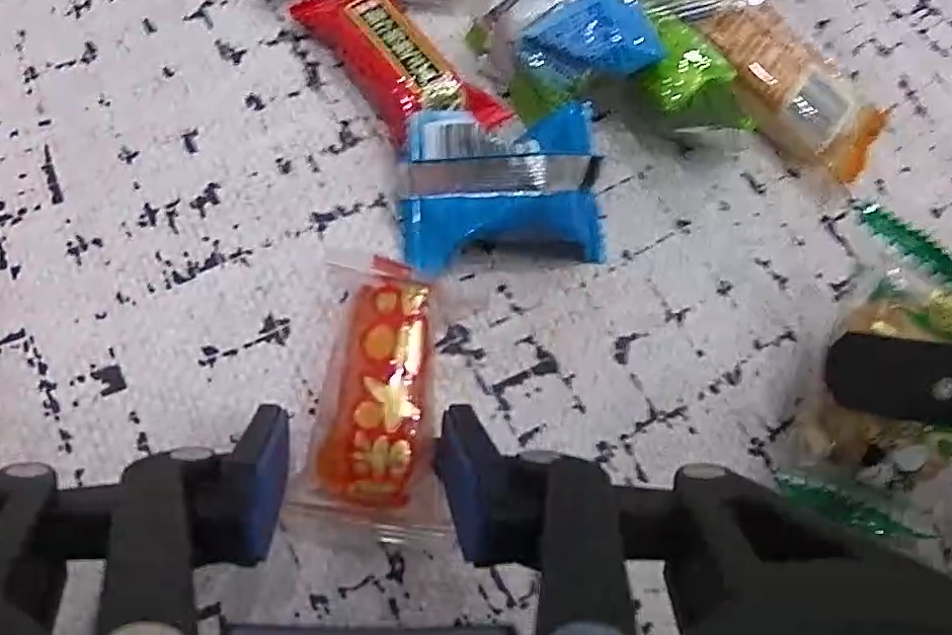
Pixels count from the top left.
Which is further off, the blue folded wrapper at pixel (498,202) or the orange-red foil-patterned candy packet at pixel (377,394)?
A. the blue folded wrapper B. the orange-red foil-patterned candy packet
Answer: A
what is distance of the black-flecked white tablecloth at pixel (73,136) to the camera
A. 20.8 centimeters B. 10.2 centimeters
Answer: A
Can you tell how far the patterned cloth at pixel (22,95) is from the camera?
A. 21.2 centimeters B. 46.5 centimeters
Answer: A
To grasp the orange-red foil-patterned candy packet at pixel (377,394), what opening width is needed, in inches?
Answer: 0.7 inches
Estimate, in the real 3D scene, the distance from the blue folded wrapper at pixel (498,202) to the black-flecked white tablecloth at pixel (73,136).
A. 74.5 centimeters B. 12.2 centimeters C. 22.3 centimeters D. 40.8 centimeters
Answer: B
